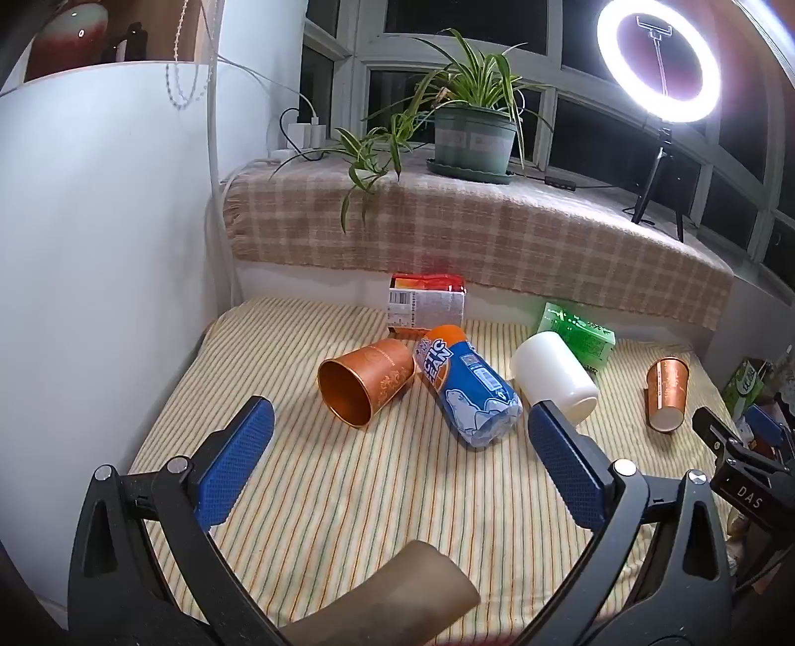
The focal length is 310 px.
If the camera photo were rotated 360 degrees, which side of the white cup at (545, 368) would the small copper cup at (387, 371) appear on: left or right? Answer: left
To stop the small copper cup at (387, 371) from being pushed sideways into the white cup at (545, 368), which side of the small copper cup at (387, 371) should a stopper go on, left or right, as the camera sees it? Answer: right
